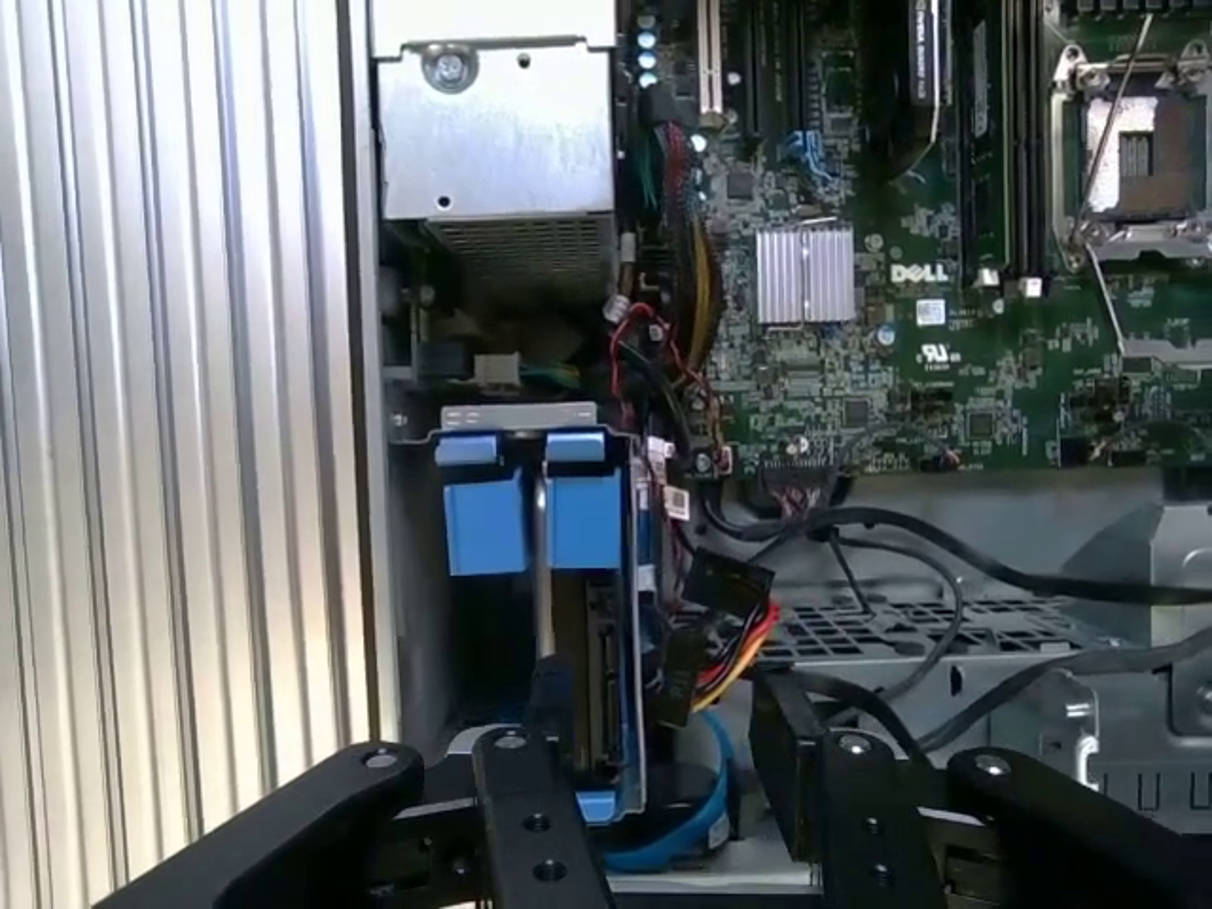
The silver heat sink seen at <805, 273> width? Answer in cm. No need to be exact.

4 cm

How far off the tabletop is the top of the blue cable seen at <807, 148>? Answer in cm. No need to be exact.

3 cm

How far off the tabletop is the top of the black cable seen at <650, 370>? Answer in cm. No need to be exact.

9 cm

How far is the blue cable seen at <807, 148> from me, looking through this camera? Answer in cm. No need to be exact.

33 cm

